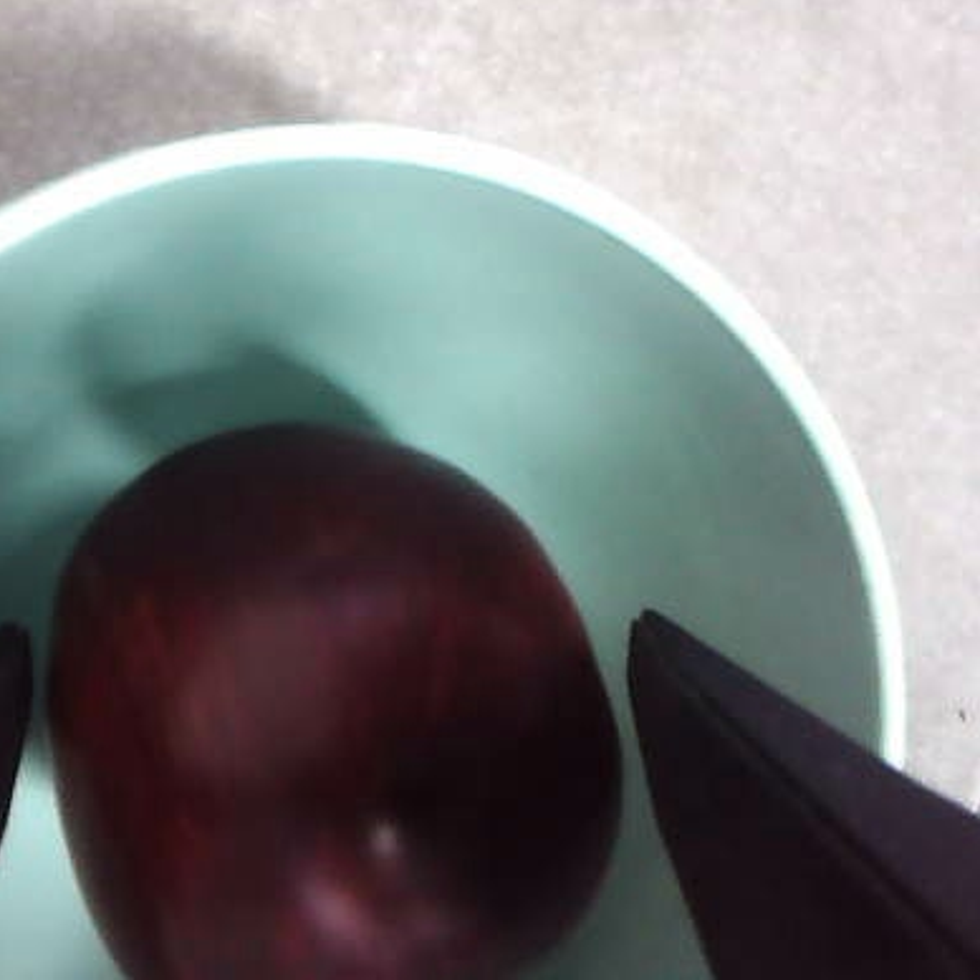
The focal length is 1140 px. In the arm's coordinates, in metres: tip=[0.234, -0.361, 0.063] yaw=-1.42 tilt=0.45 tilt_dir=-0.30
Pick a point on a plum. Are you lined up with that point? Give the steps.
Plum: pixel (329, 716)
Going straight down, the gripper lands at: (344, 650)
Offset right in the picture ≈ -0.008 m
Offset up in the picture ≈ 0.001 m
Picture right, in the arm's axes = (cos(yaw), sin(yaw)) = (cos(-1.42), sin(-1.42)) = (0.150, -0.989)
Picture up, in the arm's axes = (-sin(yaw), cos(yaw)) = (0.989, 0.150)
Move = offset right × picture right + offset up × picture up = -0.008 × (0.150, -0.989) + 0.001 × (0.989, 0.150) = (0.000, 0.008) m
Goal = tip + move = (0.234, -0.361) + (0.000, 0.008) = (0.234, -0.353) m
Distance to move = √(0.000² + 0.008²) = 0.008 m
Lined up (within 0.02 m)? 0.008 < 0.02, so yes
